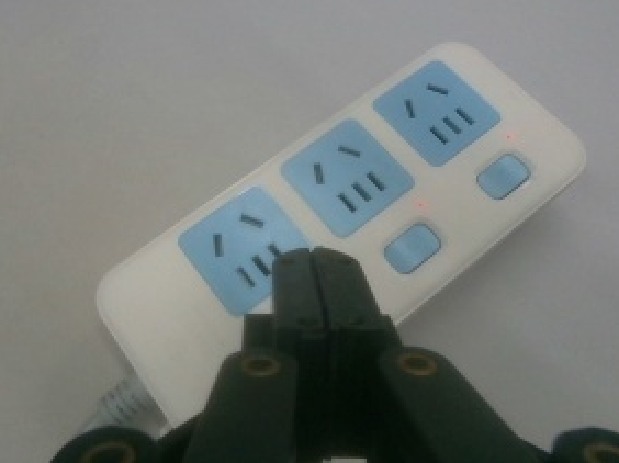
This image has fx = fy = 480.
[INFO] the blue switch measured length: 2 cm.
[INFO] width of the blue switch in scene: 1 cm.
[INFO] the power strip camera depth: 16 cm.
